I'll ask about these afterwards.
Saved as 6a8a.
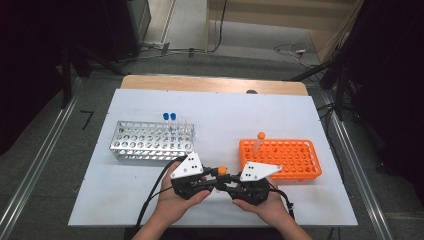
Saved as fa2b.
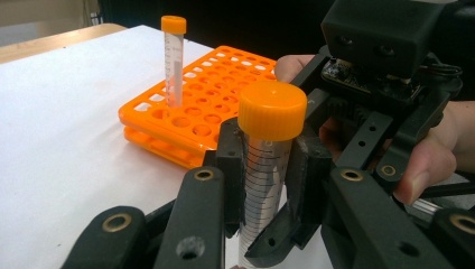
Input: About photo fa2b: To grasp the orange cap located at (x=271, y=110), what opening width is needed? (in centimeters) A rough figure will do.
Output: 2
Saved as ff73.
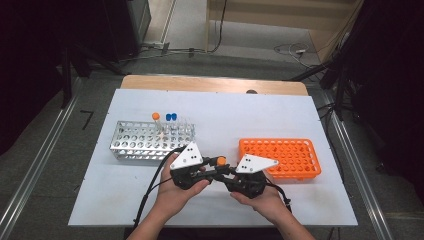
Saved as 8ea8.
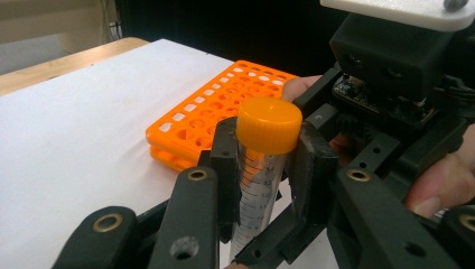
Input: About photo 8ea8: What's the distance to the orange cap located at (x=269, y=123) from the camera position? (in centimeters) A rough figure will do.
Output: 8
